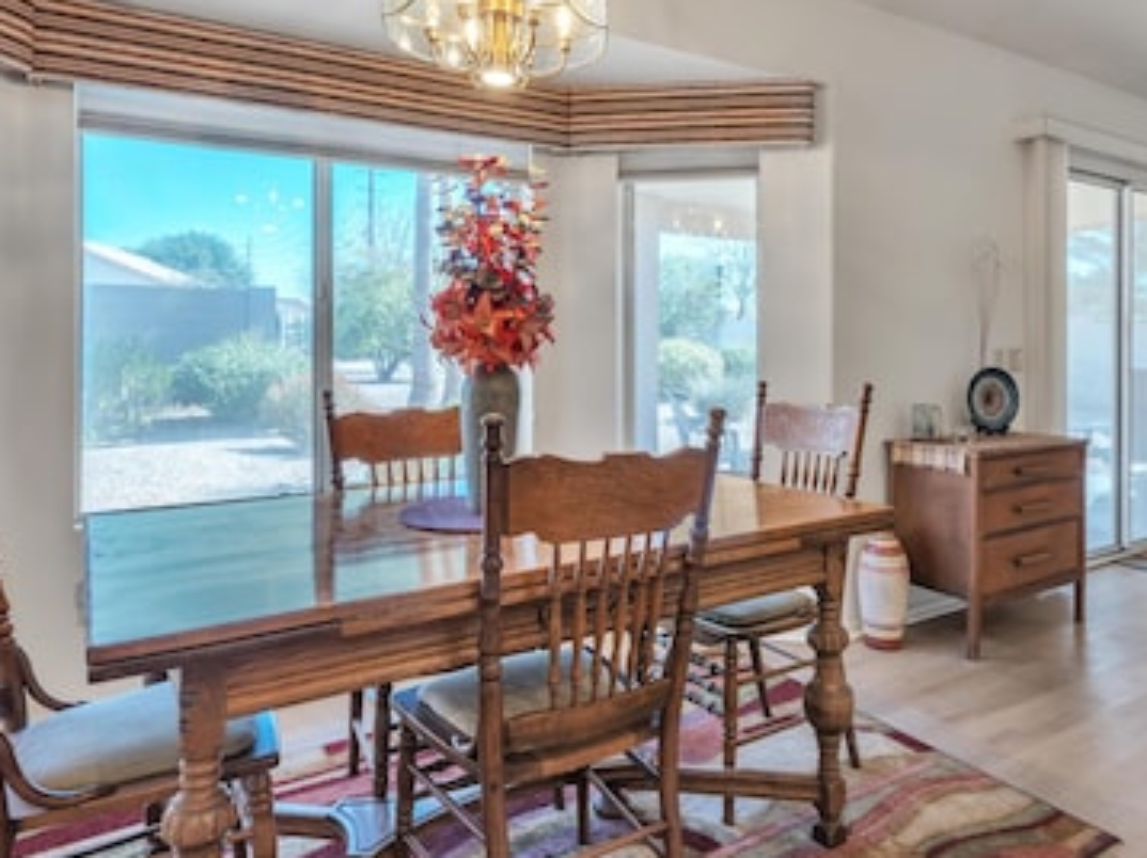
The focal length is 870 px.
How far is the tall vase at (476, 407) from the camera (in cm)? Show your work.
Edges: (481, 368), (481, 511)
Real span ~ 32.0 cm
Span in pixels = 511 - 368 = 143 px
Depth = focal length * real span / span in pixels = 870 * 32.0 / 143 = 194.7 cm
